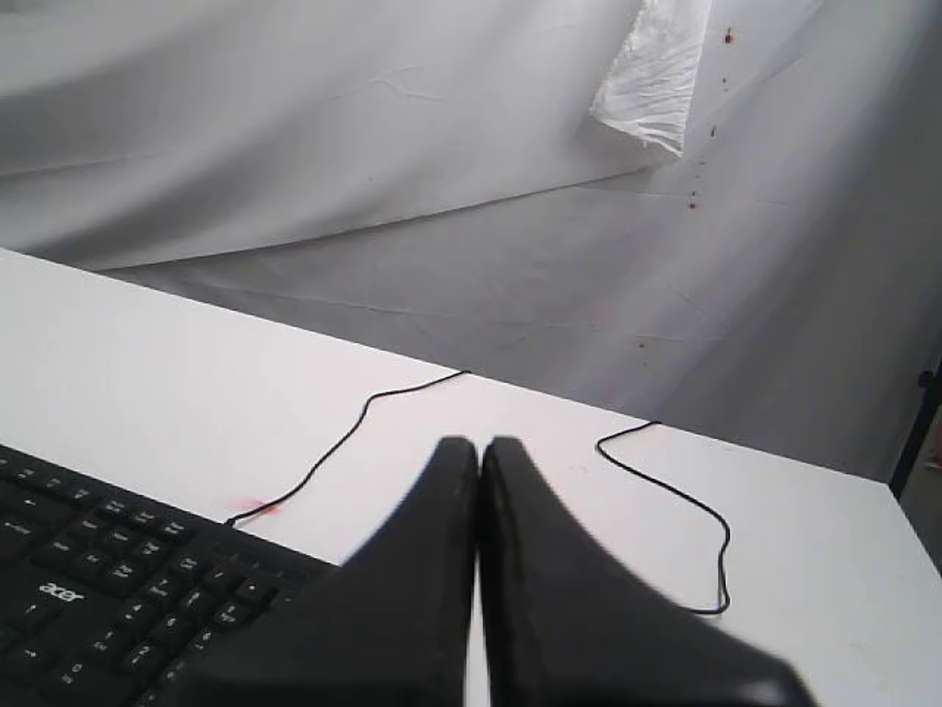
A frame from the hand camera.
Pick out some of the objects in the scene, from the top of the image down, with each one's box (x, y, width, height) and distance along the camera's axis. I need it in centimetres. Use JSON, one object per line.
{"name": "white plastic sheet", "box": [590, 0, 121, 165], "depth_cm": 110.4}
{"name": "black wire", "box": [595, 421, 137, 195], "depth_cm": 46.8}
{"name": "black keyboard", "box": [0, 446, 333, 261], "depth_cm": 35.5}

